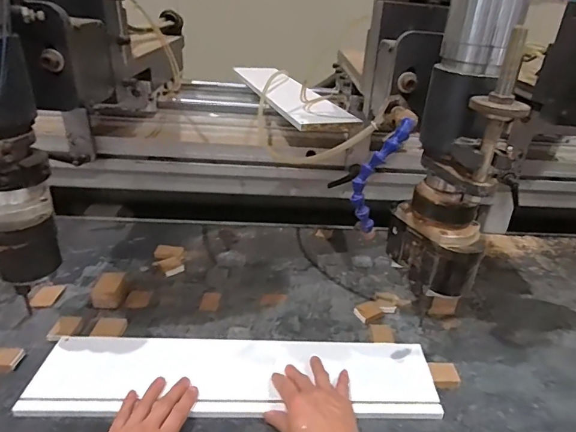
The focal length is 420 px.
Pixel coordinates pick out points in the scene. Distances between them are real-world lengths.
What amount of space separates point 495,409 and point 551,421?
7.3 centimetres

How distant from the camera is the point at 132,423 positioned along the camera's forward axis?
481mm

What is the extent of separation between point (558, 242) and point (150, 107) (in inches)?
37.23

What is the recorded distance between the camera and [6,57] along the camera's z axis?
0.454 m

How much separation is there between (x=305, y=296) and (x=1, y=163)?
1.528ft

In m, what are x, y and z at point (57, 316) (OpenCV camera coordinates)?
(-0.346, 0.152, 0.660)

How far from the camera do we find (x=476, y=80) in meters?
0.437

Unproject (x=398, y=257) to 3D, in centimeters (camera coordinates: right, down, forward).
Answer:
(15.9, 5.9, 58.8)

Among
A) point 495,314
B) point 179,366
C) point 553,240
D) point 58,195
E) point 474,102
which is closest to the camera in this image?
point 474,102

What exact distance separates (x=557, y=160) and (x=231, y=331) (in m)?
0.753

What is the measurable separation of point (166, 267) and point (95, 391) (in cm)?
26.8

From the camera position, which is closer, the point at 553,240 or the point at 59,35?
the point at 59,35

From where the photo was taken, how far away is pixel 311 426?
444 millimetres

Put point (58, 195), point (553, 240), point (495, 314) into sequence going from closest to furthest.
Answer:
point (495, 314) → point (553, 240) → point (58, 195)

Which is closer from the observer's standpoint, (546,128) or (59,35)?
(59,35)

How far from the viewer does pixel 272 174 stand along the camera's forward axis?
860mm

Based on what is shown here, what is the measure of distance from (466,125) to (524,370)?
38.8 cm

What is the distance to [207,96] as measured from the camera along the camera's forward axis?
1.007 m

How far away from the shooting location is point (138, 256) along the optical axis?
82.1cm

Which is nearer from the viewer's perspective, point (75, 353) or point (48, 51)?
point (48, 51)

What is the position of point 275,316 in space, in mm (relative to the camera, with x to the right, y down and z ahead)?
(-20, 164, 685)

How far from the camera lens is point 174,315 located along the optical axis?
682 mm

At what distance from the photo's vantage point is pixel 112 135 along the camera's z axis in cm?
83.8
